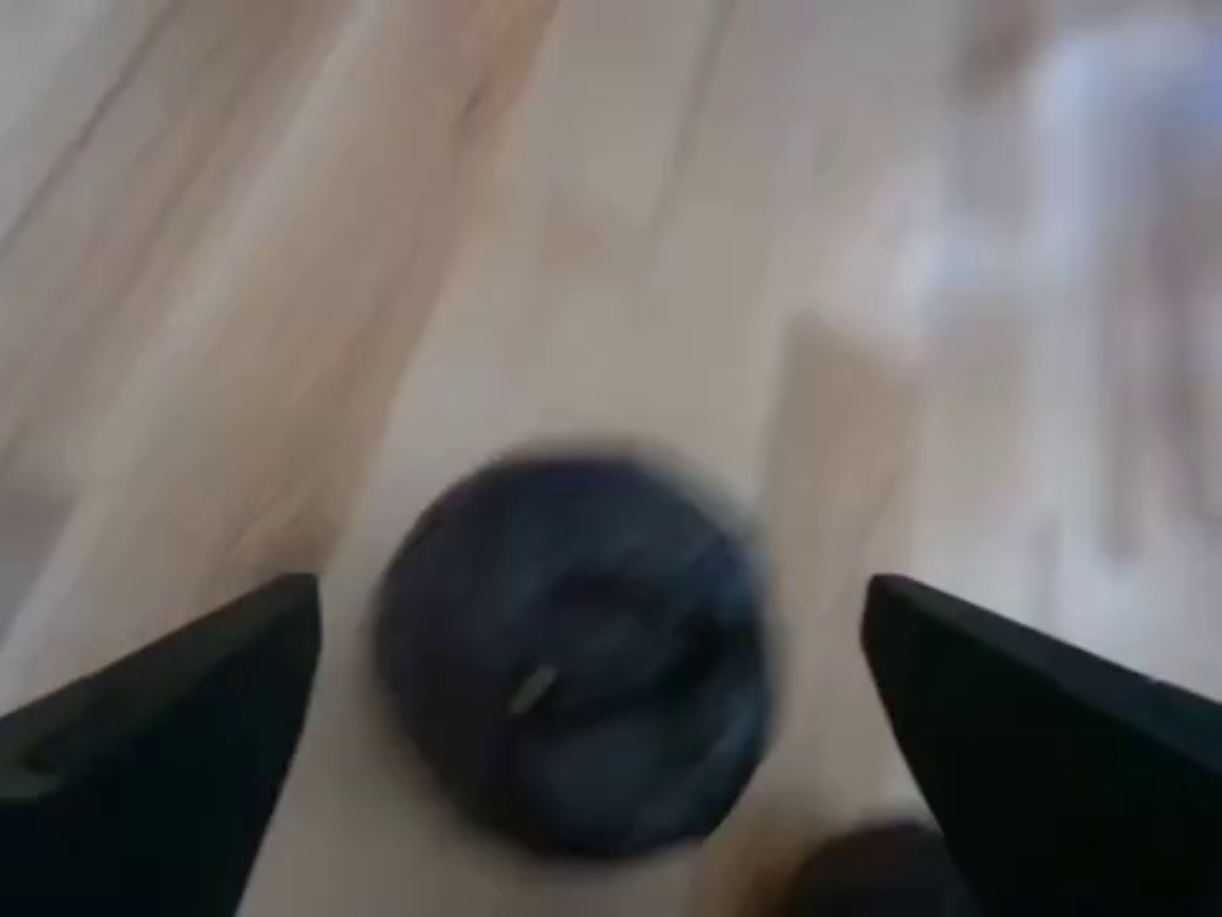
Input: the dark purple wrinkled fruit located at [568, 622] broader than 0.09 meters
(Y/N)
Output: N
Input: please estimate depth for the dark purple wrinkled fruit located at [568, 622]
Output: 0.112 meters
